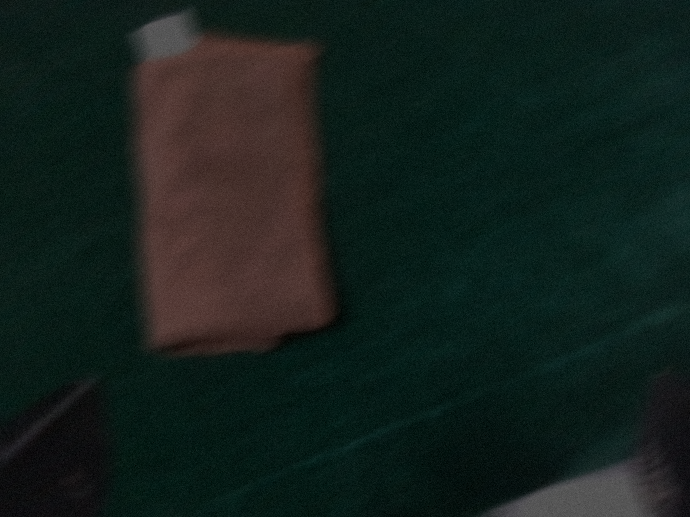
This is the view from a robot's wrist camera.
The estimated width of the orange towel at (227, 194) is four inches.
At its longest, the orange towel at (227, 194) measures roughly seven inches.
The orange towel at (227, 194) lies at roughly fourteen inches from the camera.
